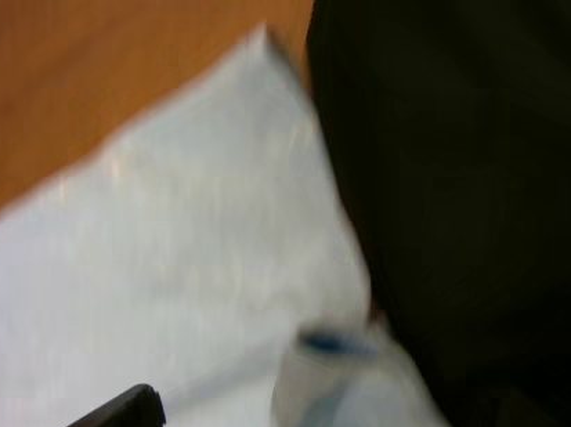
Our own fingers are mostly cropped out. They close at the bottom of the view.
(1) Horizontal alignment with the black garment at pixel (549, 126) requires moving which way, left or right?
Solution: Right
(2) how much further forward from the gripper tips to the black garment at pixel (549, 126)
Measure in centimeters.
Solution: Approximately 9.0cm
